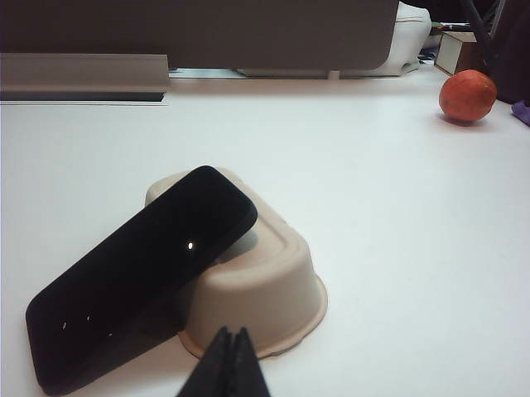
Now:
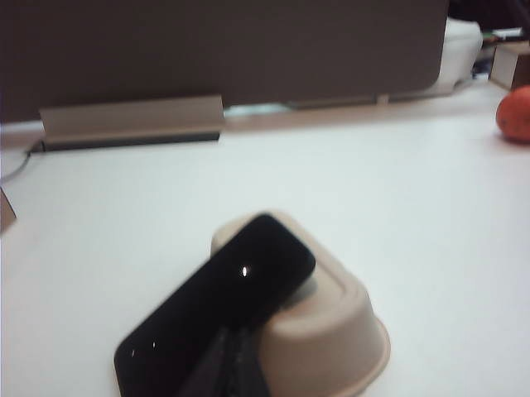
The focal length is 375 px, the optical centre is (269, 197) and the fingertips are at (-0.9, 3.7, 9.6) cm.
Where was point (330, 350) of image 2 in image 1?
[266, 301]
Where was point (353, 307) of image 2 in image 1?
[293, 260]
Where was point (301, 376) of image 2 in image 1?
[235, 329]
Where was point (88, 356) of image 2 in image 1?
out of view
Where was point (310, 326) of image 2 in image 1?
[247, 277]
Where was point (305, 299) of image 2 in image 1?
[244, 252]
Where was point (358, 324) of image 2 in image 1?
[298, 277]
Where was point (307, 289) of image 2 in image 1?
[247, 243]
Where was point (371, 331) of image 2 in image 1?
[310, 284]
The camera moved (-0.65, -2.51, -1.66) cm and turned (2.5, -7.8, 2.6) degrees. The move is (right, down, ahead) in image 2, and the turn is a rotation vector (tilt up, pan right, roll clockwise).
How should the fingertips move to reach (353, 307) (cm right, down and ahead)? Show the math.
In image 1: (293, 260)
Lens distortion: small
Without the rotation = (293, 260) rotated by (-2.5, 7.8, -2.6) degrees = (349, 276)
Parallax in y = 276 - 307 = -31 px
Pixels from centre = 276 - 197 = 79 px
Depth = (focal length * move down - pixels from centre * move ahead) / parallax = (375 * (-2.51) - 79 * (-1.66)) / (-31) = (-941.25 - (-131.14)) / (-31) = -810.11 / (-31) = 26.1 cm
Right of the camera = (x - centre x) * depth / focal length = (353 - 269) * 26.1 / 375 = 5.8 cm
Down from the camera = (y - centre y) * depth / focal length = (307 - 197) * 26.1 / 375 = 7.7 cm
From the fingertips = (right, down, depth) - fingertips = (5.8, 7.7, 26.1) - (-0.9, 3.7, 9.6) = (6.7, 4.0, 16.5) cm
Would the fingertips close on that exact spot? no
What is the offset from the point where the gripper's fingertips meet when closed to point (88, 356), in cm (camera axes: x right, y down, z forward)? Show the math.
In image 1: out of view, so can't triangulate
Depth by eye ~ 30.7 cm
Right of the camera ~ -14.7 cm
Down from the camera ~ 12.9 cm
From the fingertips = (right, down, depth) - fingertips = (-14.7, 12.9, 30.7) - (-0.9, 3.7, 9.6) = (-13.8, 9.2, 21.1) cm
Would the fingertips close on that exact spot? no
